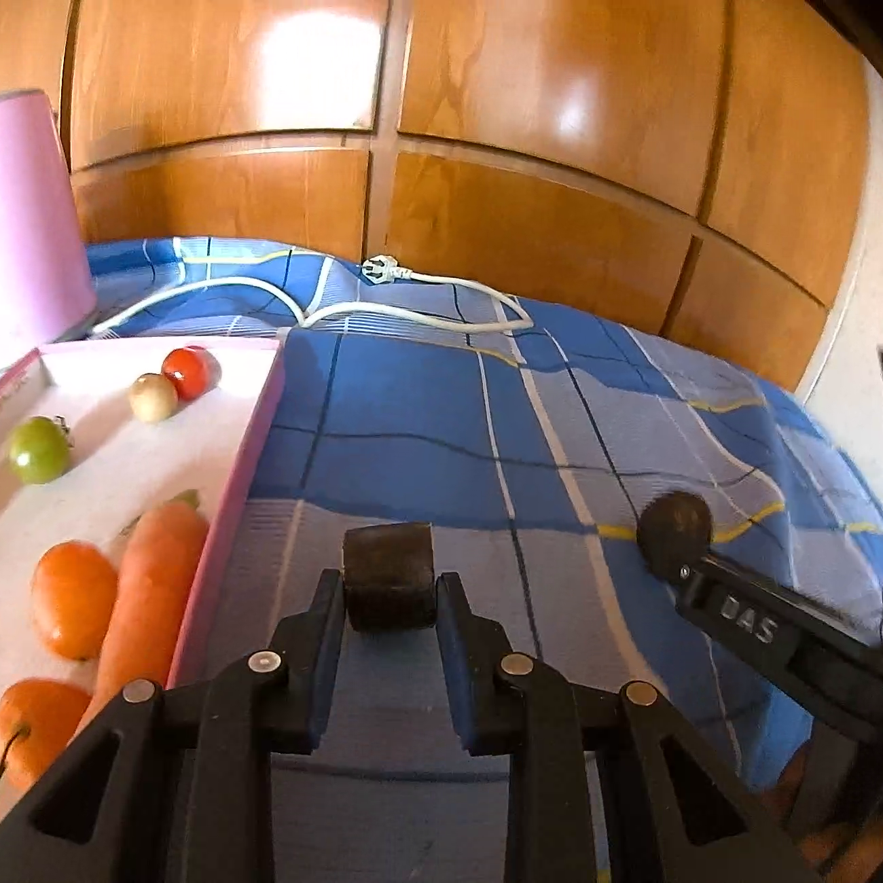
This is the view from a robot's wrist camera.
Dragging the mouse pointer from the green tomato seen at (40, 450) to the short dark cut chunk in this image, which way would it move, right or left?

right

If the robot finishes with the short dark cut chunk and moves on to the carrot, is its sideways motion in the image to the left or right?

left

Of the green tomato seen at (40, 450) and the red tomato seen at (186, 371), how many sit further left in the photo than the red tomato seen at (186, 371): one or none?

one

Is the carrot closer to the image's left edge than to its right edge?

yes

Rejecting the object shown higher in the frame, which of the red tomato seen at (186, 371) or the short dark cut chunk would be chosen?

the short dark cut chunk

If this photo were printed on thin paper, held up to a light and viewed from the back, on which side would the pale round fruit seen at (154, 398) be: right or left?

right

